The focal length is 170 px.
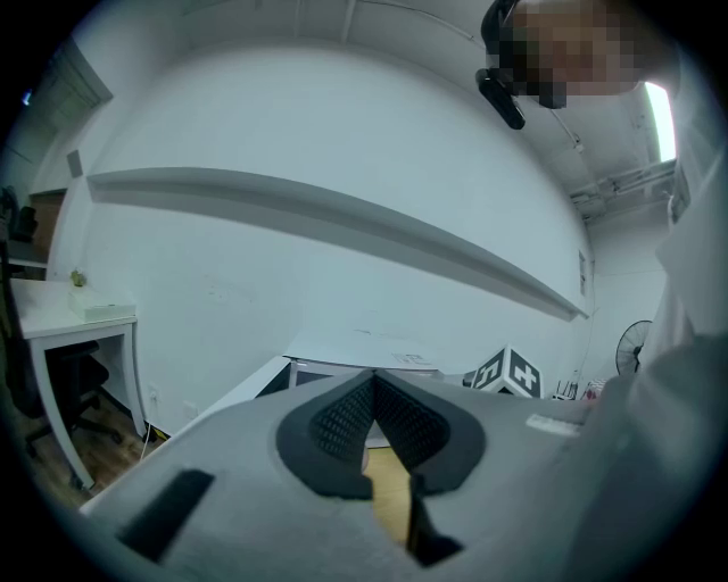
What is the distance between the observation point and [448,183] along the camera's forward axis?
0.727 meters

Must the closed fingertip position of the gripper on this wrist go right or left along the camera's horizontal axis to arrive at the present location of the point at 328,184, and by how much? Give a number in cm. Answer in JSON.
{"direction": "left", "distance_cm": 15.5}

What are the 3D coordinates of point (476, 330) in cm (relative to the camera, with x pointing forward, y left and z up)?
(92.4, -66.4, -24.5)

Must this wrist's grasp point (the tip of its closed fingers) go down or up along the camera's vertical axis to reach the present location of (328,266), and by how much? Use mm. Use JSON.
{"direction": "up", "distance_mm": 156}

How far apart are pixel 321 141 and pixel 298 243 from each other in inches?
18.26

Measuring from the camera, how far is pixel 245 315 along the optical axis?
0.649m

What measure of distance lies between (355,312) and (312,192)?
543 mm

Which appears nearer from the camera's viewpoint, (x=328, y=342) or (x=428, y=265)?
(x=328, y=342)

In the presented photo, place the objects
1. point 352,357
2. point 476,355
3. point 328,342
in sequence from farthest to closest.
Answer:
1. point 476,355
2. point 328,342
3. point 352,357

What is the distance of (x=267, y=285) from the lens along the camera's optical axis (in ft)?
2.222

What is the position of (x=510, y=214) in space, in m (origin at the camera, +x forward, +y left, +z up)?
(0.844, -0.907, 0.479)

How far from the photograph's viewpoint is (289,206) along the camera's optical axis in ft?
2.317

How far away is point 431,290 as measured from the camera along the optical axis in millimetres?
855

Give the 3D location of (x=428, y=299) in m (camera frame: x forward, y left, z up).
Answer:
(0.849, -0.317, -0.049)

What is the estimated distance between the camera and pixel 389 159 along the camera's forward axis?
657mm

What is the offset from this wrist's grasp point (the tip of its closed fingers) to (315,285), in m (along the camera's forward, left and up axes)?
(0.614, 0.227, 0.071)

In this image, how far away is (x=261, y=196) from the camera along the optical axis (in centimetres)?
67.5

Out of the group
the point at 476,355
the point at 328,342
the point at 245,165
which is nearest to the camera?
the point at 328,342

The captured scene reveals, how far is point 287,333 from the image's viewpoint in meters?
0.690

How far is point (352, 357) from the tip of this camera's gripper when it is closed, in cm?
29.8

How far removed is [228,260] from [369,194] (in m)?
0.672

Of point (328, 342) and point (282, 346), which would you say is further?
point (282, 346)

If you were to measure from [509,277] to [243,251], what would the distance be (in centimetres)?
159.2

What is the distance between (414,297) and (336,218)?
0.532 meters

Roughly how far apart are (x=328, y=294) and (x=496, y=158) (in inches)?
57.09

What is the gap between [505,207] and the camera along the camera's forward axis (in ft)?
2.739
